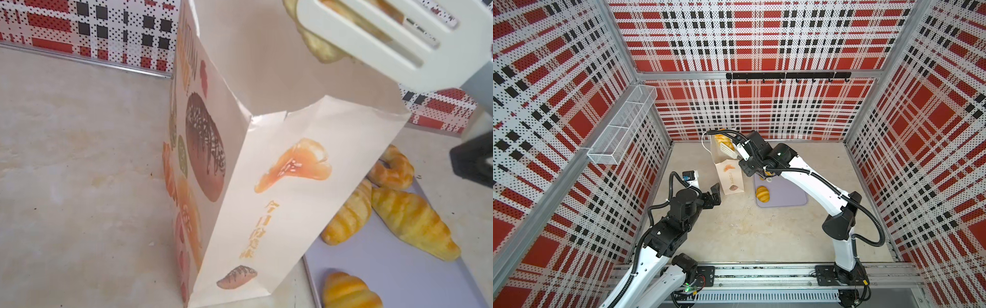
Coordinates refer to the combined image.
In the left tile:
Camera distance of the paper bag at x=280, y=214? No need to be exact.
248 millimetres
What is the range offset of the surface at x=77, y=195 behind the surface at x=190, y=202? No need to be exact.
116 millimetres
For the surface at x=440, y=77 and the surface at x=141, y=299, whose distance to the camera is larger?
The surface at x=141, y=299
